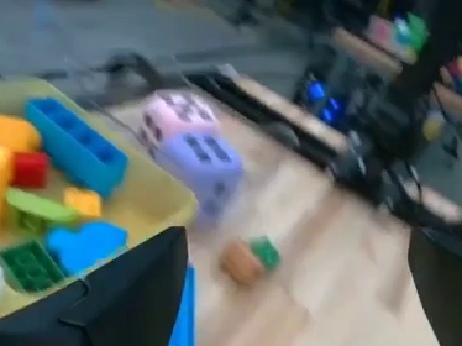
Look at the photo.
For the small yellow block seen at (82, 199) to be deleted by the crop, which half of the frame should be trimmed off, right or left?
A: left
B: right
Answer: A
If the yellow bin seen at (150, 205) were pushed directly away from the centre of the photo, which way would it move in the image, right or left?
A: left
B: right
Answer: A
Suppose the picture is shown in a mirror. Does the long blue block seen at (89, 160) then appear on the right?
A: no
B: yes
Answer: B
